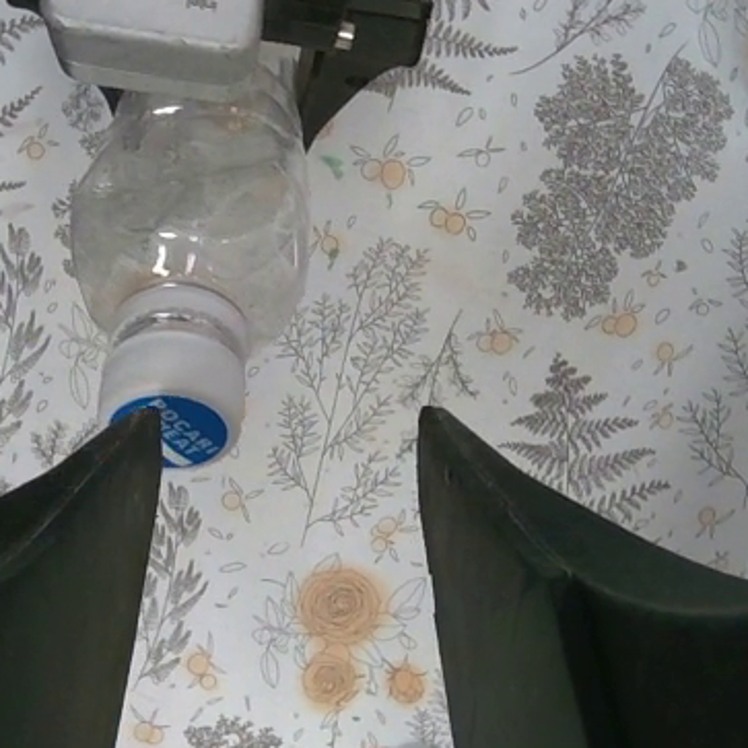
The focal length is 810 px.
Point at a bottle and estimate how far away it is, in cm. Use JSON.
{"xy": [192, 231], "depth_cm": 18.6}
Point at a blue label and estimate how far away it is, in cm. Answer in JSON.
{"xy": [196, 433], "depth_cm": 16.6}
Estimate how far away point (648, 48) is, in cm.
36.3
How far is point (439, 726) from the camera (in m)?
0.416
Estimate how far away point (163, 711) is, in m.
0.412
